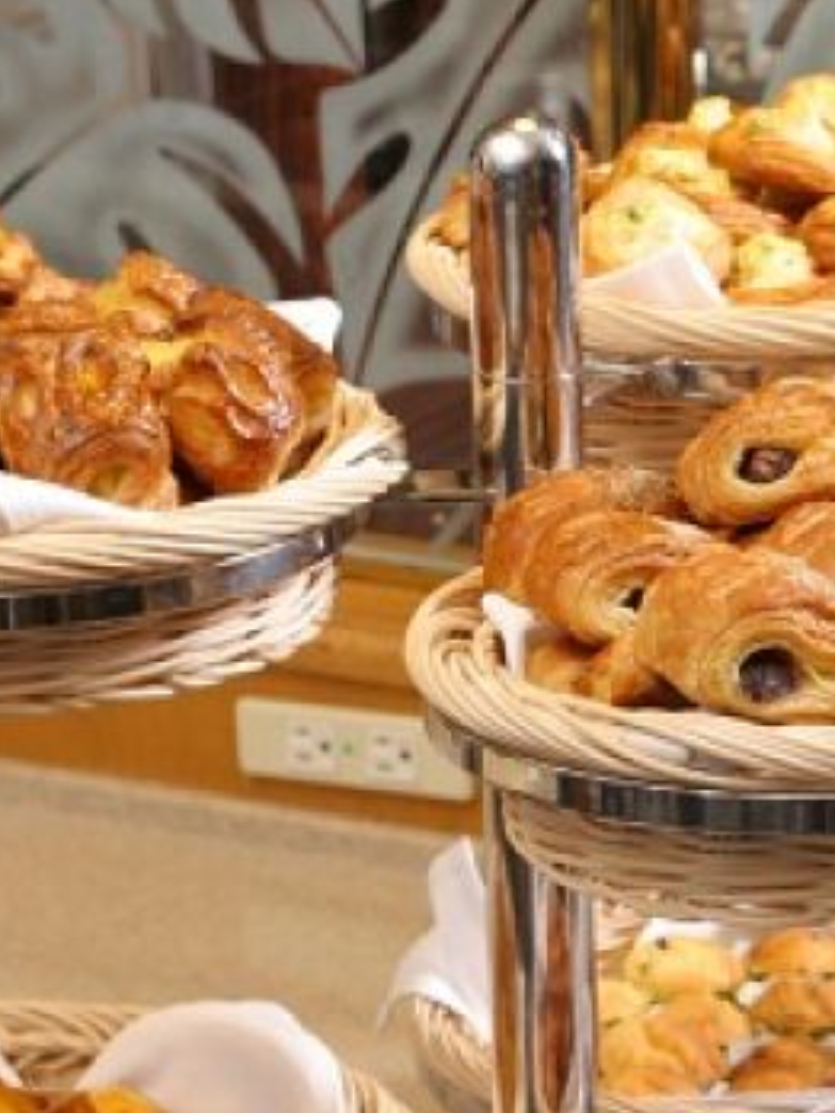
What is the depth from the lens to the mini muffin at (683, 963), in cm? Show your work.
Edge pixels: (622, 971), (743, 961)
True size across the view ≈ 10.5 cm
Size in pixels = √((743 − 622)² + (971 − 961)²) = 121 px
Focal length ≈ 3300 px
Depth = focal length × true size / size in pixels = 3300 × 10.5 / 121 = 286.4 cm
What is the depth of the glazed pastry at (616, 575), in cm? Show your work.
Edge pixels: (550, 628), (664, 517)
True size across the view ≈ 8.0 cm
Size in pixels = √((664 − 550)² + (628 − 517)²) = 159 px
Depth = focal length × true size / size in pixels = 3300 × 8.0 / 159 = 166.0 cm
